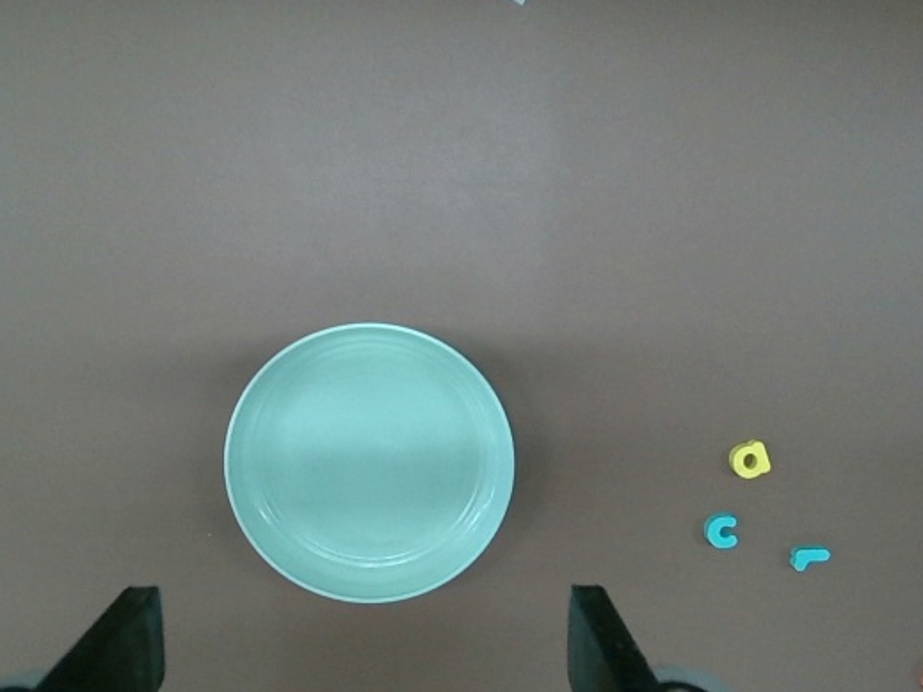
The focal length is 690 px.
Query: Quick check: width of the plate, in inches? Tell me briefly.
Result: Roughly 7.7in.
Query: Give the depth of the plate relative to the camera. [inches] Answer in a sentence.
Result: The plate sits about 19.3in away.
